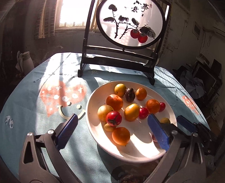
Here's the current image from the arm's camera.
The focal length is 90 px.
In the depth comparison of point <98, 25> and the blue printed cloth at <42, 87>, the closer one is the blue printed cloth at <42, 87>.
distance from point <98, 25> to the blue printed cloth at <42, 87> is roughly 325 millimeters
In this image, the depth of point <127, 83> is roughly 297 millimeters.
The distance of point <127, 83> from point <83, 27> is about 856 millimeters.
